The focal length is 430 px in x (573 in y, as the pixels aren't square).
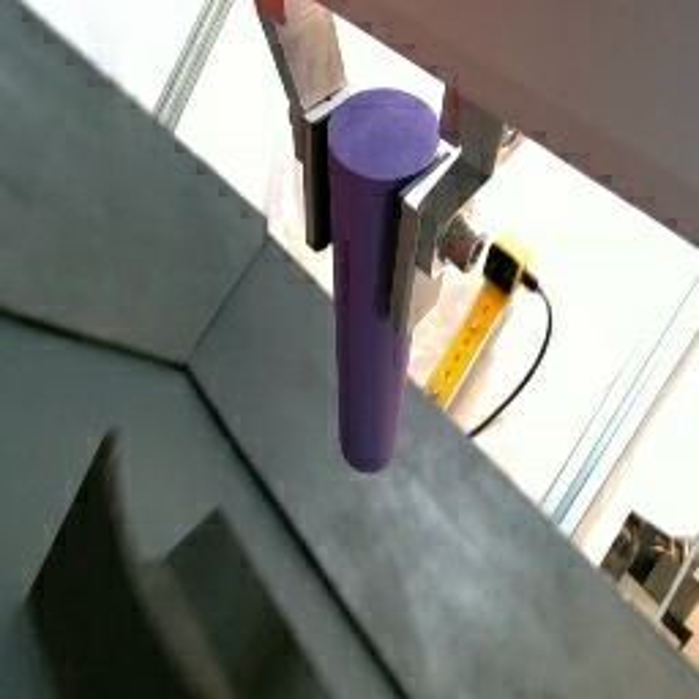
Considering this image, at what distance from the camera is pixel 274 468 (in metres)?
0.427

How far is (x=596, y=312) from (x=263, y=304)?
1.376ft

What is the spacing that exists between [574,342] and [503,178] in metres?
0.199

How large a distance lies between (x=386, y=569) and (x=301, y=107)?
0.330 metres

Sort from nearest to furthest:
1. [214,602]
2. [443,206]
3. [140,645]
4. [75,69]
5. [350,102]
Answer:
[443,206] → [350,102] → [140,645] → [214,602] → [75,69]

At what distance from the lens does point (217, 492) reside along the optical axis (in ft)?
1.214

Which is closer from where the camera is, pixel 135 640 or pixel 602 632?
pixel 135 640

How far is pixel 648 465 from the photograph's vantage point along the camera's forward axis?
46.9cm

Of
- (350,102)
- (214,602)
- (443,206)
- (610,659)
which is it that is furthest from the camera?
(610,659)

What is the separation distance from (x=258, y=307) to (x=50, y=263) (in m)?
0.236

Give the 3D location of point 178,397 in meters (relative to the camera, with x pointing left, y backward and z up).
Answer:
(0.170, -0.447, -0.035)

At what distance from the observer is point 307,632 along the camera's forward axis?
0.319 metres

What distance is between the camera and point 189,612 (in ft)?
0.811

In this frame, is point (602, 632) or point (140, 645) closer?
point (140, 645)

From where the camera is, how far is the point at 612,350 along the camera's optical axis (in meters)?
0.510

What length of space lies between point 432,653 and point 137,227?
1.361 ft

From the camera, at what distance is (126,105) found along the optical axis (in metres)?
0.446

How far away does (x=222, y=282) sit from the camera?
1.807 feet

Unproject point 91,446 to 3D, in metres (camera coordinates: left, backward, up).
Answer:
(0.178, -0.303, -0.050)

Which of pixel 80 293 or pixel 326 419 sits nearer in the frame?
pixel 80 293

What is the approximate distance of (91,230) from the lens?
1.310 feet

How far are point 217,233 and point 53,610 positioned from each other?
411 mm

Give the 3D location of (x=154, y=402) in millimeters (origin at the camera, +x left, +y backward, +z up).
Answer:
(177, -404, -36)
